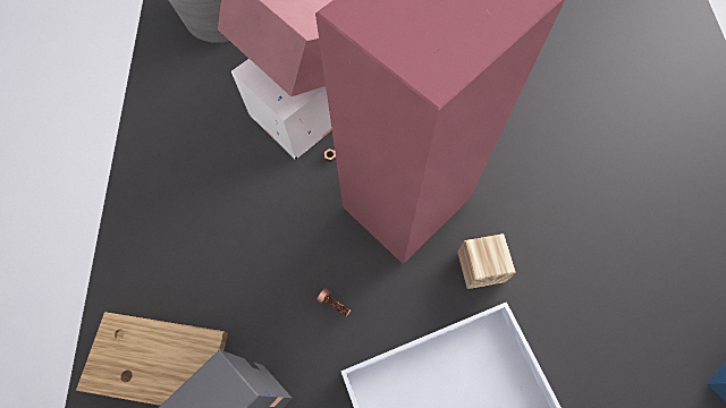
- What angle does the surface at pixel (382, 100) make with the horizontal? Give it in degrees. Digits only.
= 90
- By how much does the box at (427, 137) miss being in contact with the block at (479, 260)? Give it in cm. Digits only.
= 2.4
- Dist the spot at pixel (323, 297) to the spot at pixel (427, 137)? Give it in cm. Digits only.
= 19.3
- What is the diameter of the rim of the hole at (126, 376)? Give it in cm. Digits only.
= 0.8
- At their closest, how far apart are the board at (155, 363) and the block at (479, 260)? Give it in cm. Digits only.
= 18.7
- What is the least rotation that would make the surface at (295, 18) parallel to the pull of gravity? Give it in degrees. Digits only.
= 62
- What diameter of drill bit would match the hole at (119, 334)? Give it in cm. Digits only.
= 0.7
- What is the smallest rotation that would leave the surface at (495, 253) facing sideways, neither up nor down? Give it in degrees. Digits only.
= 90
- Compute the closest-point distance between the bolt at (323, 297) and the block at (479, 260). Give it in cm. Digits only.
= 9.2
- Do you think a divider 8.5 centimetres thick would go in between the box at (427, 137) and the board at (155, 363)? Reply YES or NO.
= YES
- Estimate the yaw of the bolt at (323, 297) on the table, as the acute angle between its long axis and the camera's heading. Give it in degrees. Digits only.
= 53
